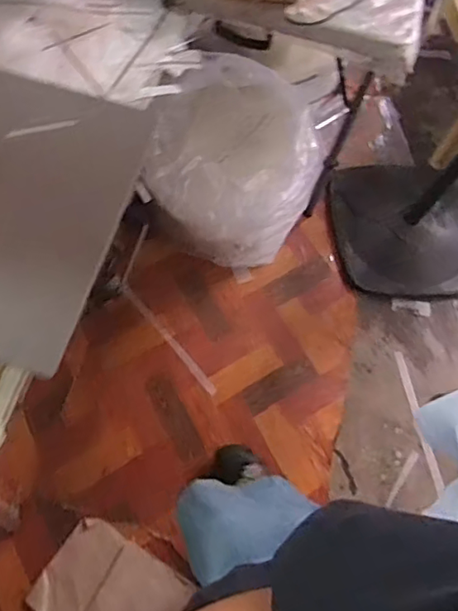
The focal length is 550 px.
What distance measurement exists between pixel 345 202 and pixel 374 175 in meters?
0.121

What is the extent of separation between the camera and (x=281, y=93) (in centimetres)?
139.4

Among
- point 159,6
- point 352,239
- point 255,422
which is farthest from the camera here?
point 352,239

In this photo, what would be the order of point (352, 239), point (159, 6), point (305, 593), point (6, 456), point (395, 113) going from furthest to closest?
point (395, 113), point (352, 239), point (6, 456), point (159, 6), point (305, 593)

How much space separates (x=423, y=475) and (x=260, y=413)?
0.408 m

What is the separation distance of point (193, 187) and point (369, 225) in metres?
0.633

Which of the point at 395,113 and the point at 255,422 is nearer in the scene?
the point at 255,422

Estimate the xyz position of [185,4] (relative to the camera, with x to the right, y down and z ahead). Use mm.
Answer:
(-81, -573, 967)

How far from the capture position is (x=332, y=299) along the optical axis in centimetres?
162.0

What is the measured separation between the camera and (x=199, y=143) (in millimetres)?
1401

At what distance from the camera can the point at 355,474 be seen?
1468 millimetres

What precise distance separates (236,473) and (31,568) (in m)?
0.488

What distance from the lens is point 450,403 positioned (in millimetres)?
787

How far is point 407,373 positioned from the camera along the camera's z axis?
158.4cm

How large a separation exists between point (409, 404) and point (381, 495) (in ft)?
0.768

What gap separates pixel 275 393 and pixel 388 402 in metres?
0.296

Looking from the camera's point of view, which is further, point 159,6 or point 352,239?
point 352,239

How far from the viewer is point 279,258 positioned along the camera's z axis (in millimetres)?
1623

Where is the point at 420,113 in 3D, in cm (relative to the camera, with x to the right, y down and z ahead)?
(67.7, -69.4, 195.4)

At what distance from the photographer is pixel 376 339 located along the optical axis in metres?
1.601

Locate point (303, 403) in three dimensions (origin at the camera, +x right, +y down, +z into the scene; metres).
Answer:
(0.181, 0.231, 1.491)

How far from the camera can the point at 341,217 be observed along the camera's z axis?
1645mm

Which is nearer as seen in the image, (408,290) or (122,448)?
(122,448)
